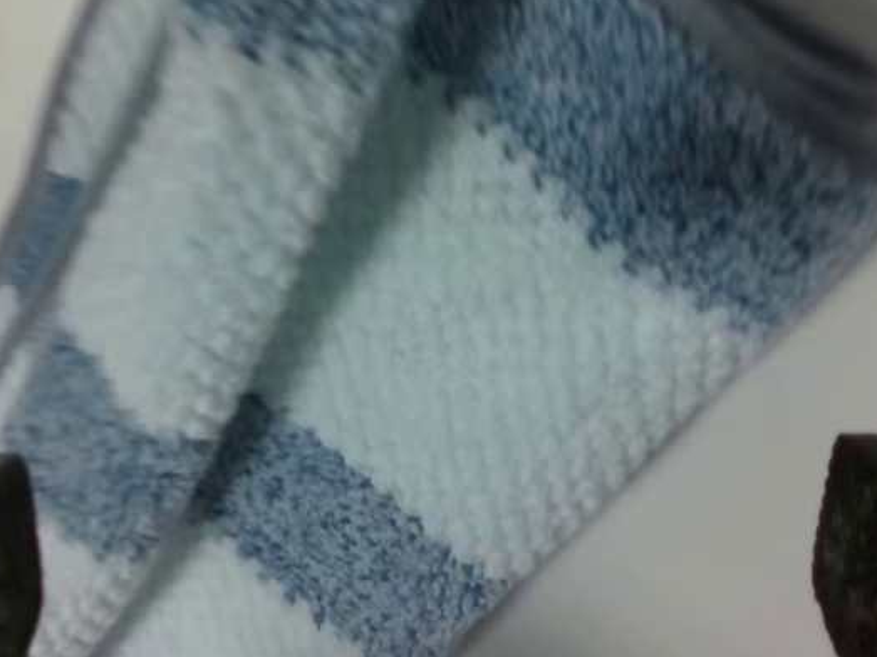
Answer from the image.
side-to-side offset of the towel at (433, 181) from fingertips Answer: right 6 mm
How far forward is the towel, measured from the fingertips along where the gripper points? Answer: 103 mm
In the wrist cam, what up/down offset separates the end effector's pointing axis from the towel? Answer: up 9 mm
